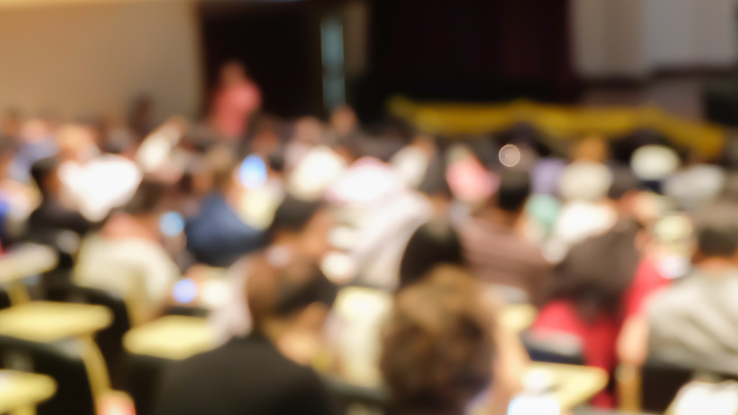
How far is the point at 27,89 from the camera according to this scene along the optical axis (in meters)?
11.5

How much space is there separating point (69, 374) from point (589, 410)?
59.2 inches

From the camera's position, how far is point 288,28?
1412 centimetres

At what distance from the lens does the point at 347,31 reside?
15.3 m

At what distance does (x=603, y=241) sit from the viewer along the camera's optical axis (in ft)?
14.8

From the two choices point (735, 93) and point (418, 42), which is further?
point (418, 42)

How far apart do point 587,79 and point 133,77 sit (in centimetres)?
543

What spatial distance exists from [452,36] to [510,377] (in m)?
11.4

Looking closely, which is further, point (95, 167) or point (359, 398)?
point (95, 167)

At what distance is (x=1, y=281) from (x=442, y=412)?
3108 mm

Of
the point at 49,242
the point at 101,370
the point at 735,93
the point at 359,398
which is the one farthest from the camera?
the point at 735,93

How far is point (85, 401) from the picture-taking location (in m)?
3.81

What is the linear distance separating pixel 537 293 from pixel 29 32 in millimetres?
7677

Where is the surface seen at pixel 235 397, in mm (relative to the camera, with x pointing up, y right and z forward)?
(-455, -320, 3131)

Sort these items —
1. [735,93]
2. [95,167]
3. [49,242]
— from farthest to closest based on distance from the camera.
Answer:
1. [735,93]
2. [95,167]
3. [49,242]

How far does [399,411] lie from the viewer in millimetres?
2619

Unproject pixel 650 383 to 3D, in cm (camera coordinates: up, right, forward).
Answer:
(-53, 84, 388)

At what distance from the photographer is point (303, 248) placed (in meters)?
4.80

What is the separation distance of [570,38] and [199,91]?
4005 mm

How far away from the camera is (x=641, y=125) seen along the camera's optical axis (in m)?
11.4

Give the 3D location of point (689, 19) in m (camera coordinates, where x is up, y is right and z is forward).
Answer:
(2.24, 3.83, 15.37)

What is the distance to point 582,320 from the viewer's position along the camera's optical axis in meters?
4.55
